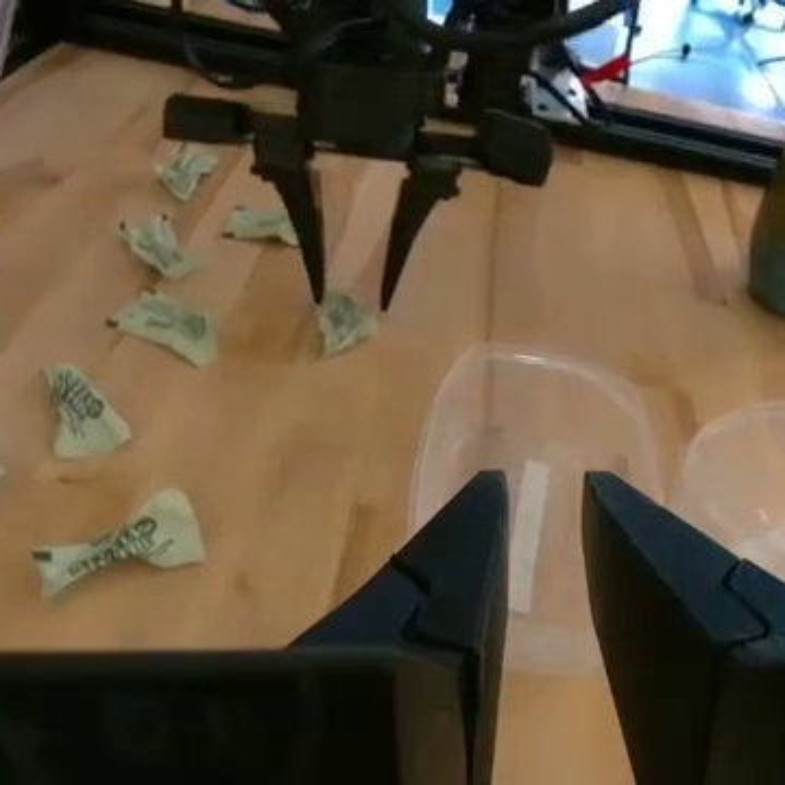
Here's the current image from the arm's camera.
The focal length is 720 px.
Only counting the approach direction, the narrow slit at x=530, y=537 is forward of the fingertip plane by 18 cm.
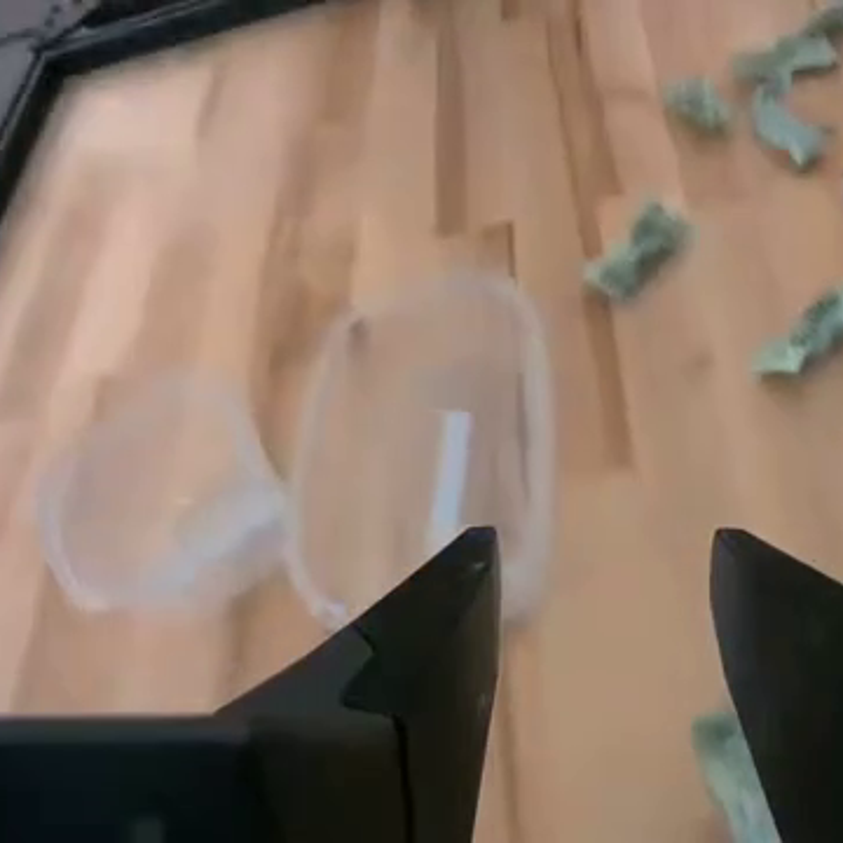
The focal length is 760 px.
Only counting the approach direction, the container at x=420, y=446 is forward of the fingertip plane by 21 cm.
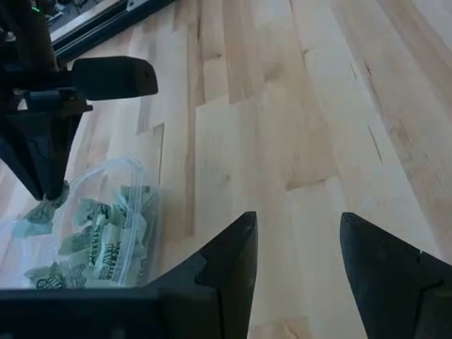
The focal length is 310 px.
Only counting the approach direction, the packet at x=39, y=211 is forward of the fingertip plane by 11 cm.
